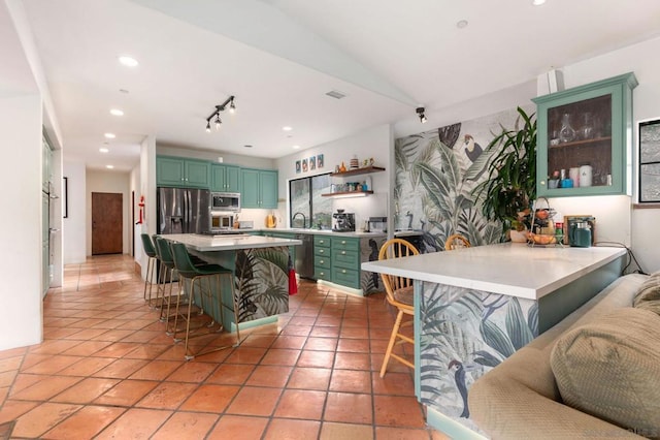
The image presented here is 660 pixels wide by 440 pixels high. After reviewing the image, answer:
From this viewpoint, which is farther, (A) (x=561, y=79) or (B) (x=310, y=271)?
(B) (x=310, y=271)

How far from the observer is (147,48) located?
2574 millimetres

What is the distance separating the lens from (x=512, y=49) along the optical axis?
2738 millimetres

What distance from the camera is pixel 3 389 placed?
82.4 inches

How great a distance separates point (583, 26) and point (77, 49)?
13.3 feet

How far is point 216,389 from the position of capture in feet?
6.81

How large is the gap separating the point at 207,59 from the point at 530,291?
2965mm

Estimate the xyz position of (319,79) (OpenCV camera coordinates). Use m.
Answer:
(-0.11, -1.44, 3.17)

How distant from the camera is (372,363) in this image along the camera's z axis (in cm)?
244

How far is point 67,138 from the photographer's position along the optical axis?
5492 mm

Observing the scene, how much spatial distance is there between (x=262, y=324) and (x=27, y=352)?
1979mm

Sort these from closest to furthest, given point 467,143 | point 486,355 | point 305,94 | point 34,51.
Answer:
point 486,355, point 34,51, point 305,94, point 467,143

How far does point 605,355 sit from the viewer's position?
0.65 meters

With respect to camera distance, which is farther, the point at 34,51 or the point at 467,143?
the point at 467,143

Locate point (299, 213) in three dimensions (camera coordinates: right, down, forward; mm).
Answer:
(-656, -145, 6707)

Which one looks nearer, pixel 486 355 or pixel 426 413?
pixel 486 355

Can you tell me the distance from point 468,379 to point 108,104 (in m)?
4.68

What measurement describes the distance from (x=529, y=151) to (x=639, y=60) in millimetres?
963

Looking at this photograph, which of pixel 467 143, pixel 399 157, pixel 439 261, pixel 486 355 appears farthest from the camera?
pixel 399 157

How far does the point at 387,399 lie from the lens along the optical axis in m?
1.96

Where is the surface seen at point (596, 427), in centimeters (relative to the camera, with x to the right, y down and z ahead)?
(52, 40, 61)

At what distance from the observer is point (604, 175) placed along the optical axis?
95.6 inches

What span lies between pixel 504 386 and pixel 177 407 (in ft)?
6.22
